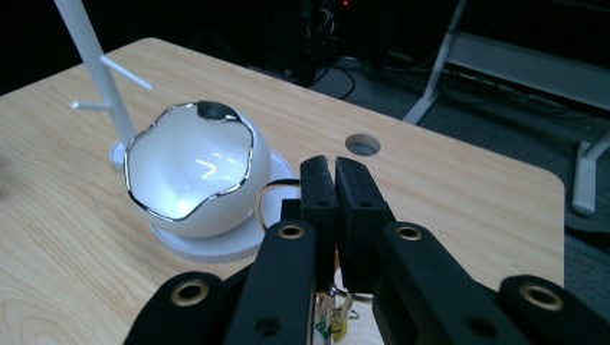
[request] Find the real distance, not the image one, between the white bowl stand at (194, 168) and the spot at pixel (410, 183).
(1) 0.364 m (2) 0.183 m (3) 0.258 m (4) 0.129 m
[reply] 3
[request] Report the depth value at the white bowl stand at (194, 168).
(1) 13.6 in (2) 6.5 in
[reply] 1
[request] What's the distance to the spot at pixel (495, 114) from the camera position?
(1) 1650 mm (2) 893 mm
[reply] 1
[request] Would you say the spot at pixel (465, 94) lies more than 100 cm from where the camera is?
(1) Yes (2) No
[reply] 1
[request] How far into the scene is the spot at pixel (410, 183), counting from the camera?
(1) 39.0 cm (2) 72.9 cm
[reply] 1
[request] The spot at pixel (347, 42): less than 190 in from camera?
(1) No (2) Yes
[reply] 2
